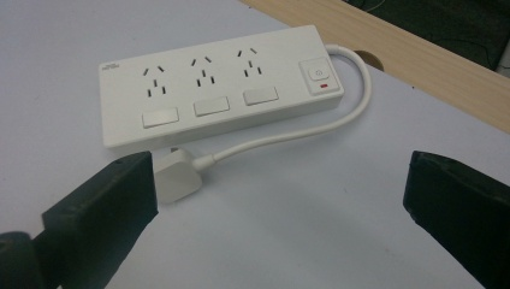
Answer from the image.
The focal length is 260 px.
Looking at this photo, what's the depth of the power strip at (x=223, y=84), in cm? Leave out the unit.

23.5

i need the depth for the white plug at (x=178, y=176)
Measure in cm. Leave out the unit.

19.9

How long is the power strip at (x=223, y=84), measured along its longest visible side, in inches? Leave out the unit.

8.3

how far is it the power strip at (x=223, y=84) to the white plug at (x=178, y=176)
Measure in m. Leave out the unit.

0.091

